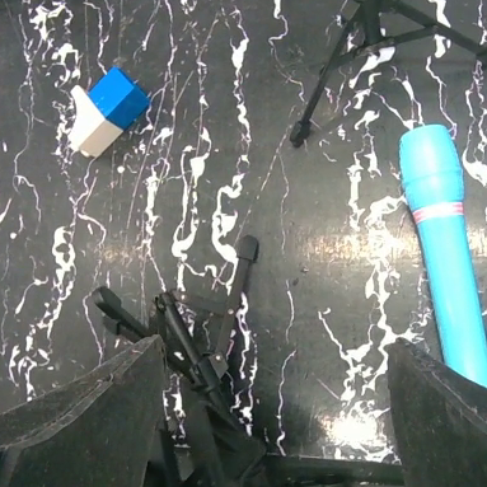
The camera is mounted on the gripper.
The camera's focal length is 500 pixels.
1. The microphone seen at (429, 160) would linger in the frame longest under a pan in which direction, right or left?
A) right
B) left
A) right
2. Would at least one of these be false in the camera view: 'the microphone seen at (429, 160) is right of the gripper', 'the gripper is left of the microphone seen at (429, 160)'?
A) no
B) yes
A) no
